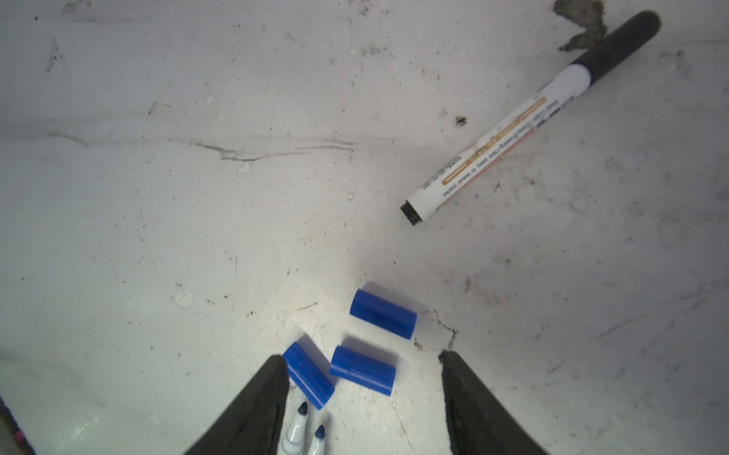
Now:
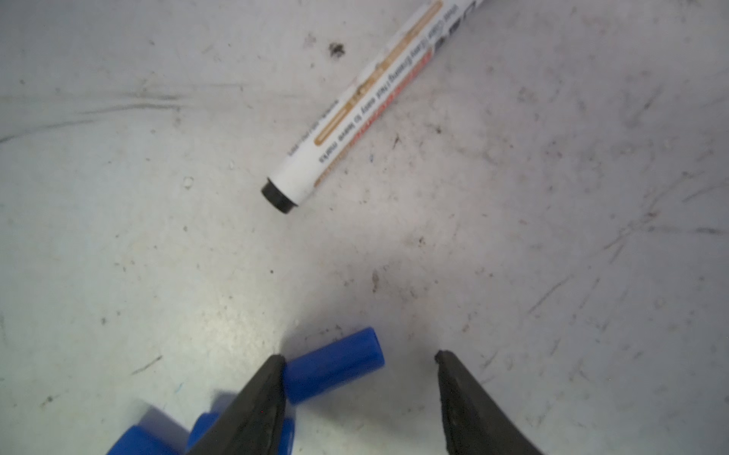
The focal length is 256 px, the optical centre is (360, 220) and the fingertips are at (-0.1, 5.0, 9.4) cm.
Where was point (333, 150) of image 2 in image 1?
[453, 189]
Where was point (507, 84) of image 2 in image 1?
[596, 154]
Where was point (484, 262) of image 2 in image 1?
[560, 287]
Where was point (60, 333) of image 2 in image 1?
[264, 274]
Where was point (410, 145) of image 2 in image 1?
[508, 191]
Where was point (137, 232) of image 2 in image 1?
[316, 222]
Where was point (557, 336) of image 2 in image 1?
[624, 364]
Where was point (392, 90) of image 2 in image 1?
[500, 153]
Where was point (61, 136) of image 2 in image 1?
[285, 160]
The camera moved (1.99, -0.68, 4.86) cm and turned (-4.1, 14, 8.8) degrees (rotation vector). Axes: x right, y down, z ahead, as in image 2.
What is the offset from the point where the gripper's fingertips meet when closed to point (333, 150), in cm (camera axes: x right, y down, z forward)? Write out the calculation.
In image 1: (453, 189)
Lens distortion: small
Corrected for the turn = (453, 189) rotated by (4.1, -14, -8.8) degrees = (381, 164)
Parallax in x = 381 - 333 = 48 px
Pixels from centre = 381 - 360 = 21 px
Depth = (focal length · move right - pixels from centre · move ahead) / parallax = (256 · 1.99 - 21 · 4.86) / 48 = (509.44 - 102.06) / 48 = 407.38 / 48 = 8.5 cm
Right of the camera = (x - centre x) · depth / focal length = (333 - 360) · 8.5 / 256 = -0.9 cm
Down from the camera = (y - centre y) · depth / focal length = (150 - 220) · 8.5 / 256 = -2.3 cm
From the fingertips = (right, down, depth) - fingertips = (-0.9, -2.3, 8.5) - (-0.1, 5.0, 9.4) = (-0.8, -7.3, -0.9) cm
Between the fingers? no
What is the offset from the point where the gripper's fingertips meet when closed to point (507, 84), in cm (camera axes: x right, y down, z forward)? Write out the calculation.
In image 1: (596, 154)
Lens distortion: small, but non-square pixels can throw off triangulation
Estimated depth ≈ 9.6 cm
Right of the camera ≈ 5.6 cm
Down from the camera ≈ -4.8 cm
From the fingertips = (right, down, depth) - fingertips = (5.6, -4.8, 9.6) - (-0.1, 5.0, 9.4) = (5.7, -9.8, 0.2) cm
Between the fingers? no
